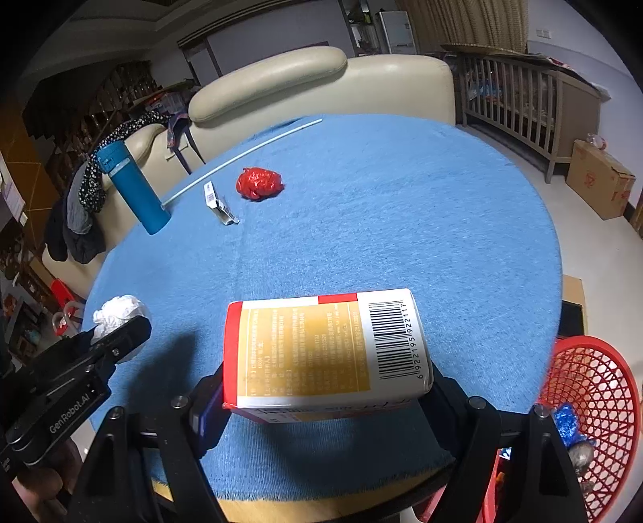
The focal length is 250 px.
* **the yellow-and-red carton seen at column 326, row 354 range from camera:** 0.088 metres.
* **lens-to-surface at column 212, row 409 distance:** 0.071 metres.
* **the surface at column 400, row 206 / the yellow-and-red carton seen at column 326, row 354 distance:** 0.225 metres.
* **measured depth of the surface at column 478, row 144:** 0.338 metres.
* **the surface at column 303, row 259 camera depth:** 0.247 metres.
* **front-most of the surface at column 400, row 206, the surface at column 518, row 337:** The surface at column 518, row 337.
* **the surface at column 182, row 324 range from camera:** 0.234 metres.
